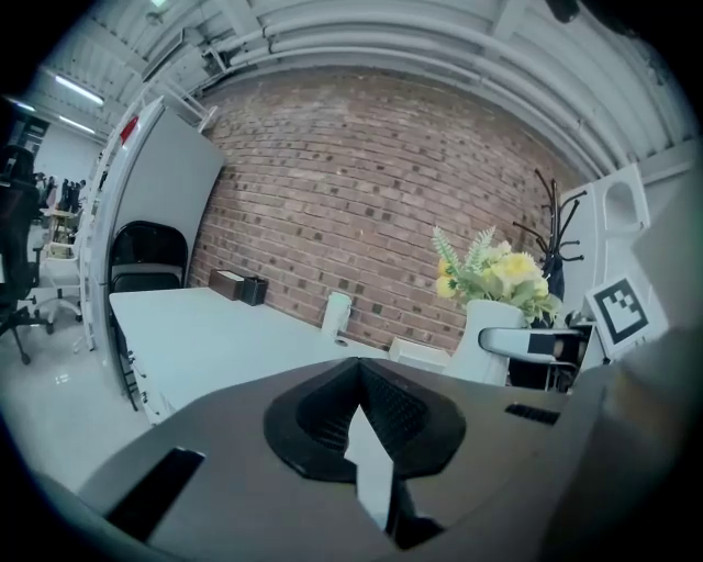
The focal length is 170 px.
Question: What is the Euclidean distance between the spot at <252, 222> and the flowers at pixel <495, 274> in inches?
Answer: 38.7 inches

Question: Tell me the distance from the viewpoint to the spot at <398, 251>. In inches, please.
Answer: 27.9 inches

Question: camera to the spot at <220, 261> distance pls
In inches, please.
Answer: 31.6 inches

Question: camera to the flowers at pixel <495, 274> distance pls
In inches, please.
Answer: 6.7 inches

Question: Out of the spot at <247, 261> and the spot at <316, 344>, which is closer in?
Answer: the spot at <316, 344>

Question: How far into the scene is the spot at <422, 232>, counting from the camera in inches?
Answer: 27.3 inches

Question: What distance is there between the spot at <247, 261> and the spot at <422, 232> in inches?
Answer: 34.4 inches

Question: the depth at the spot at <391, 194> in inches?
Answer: 27.7 inches

